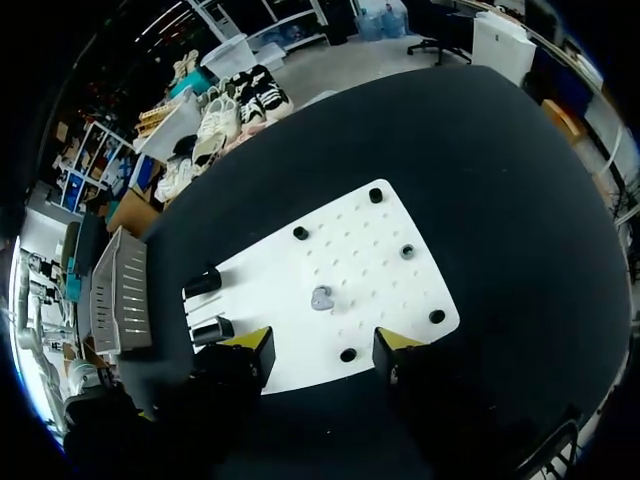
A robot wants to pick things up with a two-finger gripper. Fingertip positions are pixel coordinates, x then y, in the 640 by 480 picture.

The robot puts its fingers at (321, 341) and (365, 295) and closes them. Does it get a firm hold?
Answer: No

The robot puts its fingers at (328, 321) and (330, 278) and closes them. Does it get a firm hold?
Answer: Yes

